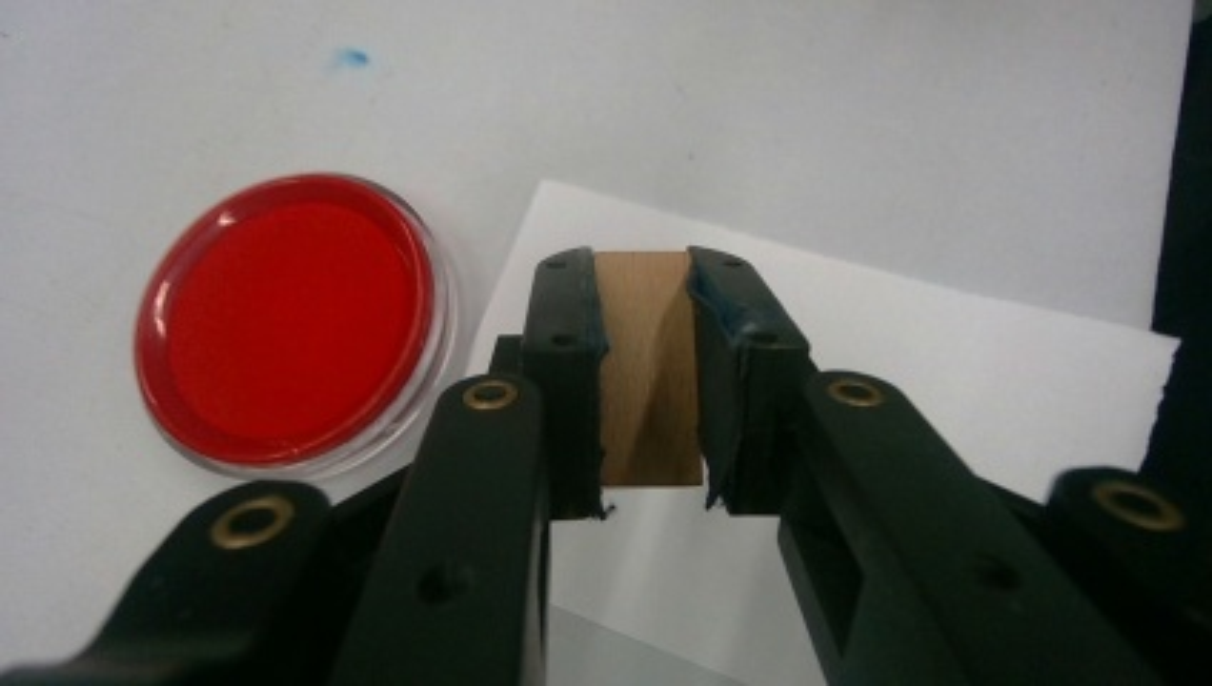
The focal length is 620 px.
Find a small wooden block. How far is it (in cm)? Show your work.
Position in the image: (647, 355)
Opposite edges: (645, 251), (652, 483)
Size in the image = sqrt((652 - 645)^2 + (483 - 251)^2) = 232 px
Actual size ≈ 3.7 cm
Depth = focal length * actual size / size in the image = 620 * 3.7 / 232 = 9.9 cm
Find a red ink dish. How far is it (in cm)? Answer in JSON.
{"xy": [284, 324], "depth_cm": 15.1}
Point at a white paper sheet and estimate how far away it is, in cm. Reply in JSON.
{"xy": [913, 355], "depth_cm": 14.5}
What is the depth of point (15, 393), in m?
0.169
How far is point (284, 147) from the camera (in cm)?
18.4
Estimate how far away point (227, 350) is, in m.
0.151
